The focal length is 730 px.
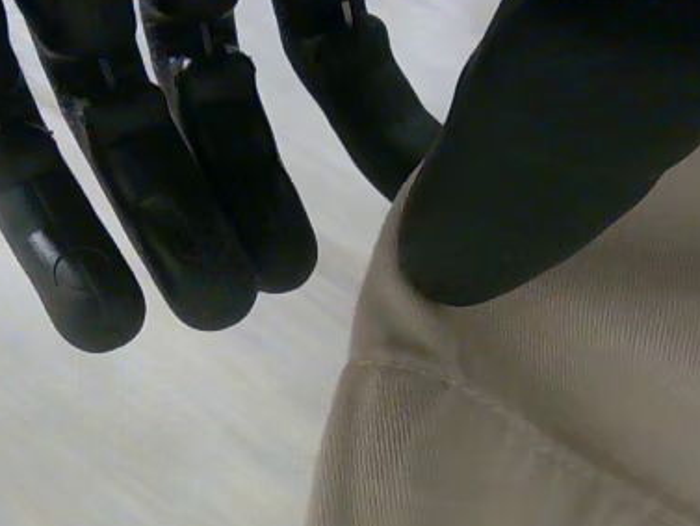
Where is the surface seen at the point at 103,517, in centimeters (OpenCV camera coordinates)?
(-18.9, 19.5, 52.9)

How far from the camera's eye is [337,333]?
588mm

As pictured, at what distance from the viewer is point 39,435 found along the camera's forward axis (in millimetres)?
550

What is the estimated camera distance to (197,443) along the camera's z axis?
0.553 m

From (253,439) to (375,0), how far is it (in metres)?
0.421

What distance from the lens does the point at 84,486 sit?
0.537 m

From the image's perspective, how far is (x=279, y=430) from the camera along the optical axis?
21.98 inches

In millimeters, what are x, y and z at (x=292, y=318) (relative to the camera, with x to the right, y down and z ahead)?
(-48, 46, 592)

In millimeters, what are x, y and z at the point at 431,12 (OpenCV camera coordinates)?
(73, -229, 703)

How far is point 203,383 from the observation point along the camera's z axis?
57.0cm

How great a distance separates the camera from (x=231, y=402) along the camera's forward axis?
0.565 meters

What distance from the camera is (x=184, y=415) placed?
1.838 feet

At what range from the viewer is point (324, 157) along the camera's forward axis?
25.42 inches
